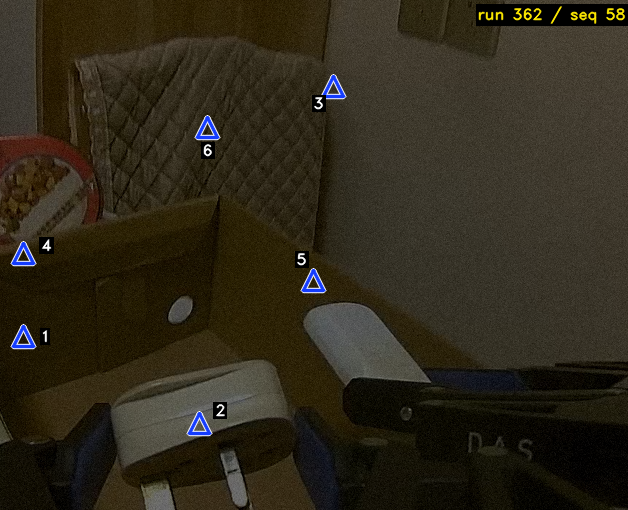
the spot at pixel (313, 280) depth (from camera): 35.4 cm
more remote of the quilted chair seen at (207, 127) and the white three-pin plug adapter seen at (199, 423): the quilted chair
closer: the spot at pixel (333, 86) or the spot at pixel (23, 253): the spot at pixel (23, 253)
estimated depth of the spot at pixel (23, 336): 33.0 cm
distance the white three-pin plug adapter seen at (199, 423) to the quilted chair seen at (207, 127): 62.5 cm
